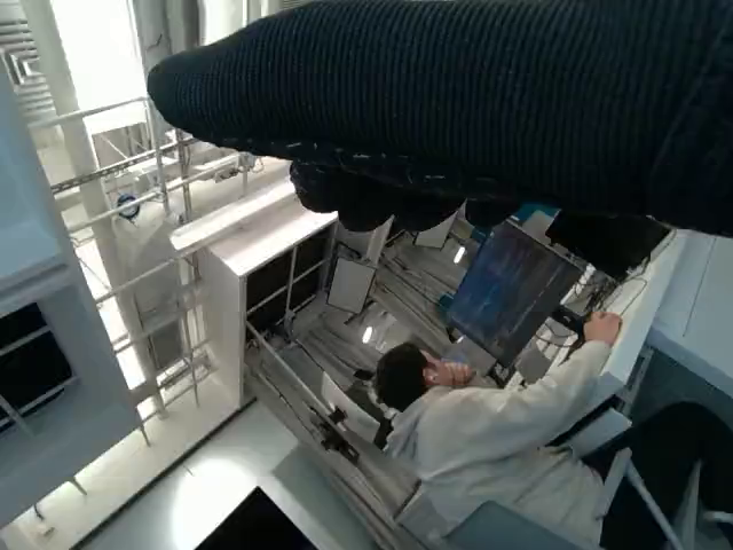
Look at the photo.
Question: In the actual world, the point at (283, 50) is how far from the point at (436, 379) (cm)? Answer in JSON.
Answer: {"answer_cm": 132.4}

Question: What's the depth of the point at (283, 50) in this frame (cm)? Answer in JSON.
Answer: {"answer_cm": 7.0}

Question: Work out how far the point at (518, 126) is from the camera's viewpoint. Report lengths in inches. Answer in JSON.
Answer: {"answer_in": 2.3}

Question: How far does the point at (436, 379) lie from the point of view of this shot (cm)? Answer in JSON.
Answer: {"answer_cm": 133.0}

